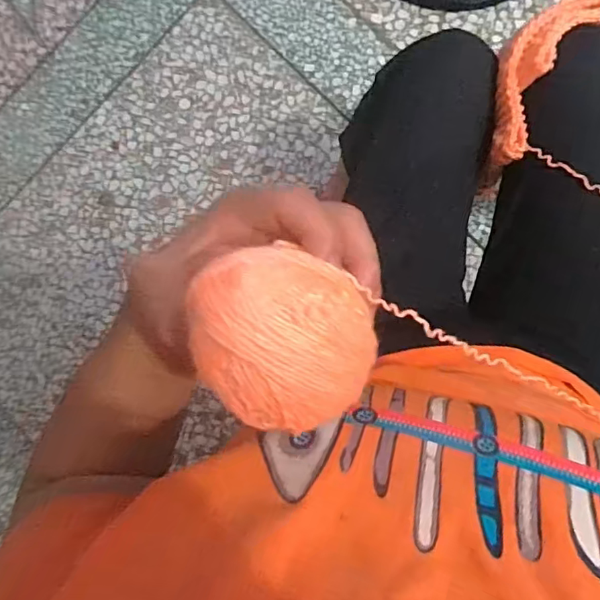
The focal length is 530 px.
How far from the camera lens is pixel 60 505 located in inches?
13.21

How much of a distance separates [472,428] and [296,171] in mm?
733

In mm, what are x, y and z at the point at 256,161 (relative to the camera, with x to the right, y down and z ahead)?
(-79, -253, 968)

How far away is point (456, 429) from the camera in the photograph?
0.931 ft

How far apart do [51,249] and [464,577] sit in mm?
999

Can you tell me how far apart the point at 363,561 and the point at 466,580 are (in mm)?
44

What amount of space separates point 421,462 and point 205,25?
98.1 cm

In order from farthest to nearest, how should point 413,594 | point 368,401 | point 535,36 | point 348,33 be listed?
point 348,33
point 535,36
point 368,401
point 413,594

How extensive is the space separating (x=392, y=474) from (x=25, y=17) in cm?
120.4

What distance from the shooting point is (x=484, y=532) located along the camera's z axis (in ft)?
0.779

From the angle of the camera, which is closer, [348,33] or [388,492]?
[388,492]

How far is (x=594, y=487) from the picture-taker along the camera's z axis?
256 mm

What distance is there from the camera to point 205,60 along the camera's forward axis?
0.999 metres

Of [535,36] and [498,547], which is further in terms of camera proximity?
[535,36]

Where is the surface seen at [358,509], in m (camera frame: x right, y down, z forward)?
(0.028, 0.100, 0.248)

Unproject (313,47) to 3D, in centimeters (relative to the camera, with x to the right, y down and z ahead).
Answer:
(2.6, -46.0, 96.6)

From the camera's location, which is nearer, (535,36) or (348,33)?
(535,36)

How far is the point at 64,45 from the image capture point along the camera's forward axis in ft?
3.457

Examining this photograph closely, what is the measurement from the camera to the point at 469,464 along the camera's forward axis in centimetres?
26.7

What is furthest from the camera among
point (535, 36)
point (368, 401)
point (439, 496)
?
point (535, 36)

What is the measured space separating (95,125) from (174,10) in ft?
0.872

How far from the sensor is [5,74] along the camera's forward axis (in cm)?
107.1

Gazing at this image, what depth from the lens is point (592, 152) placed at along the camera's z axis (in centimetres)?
43.9
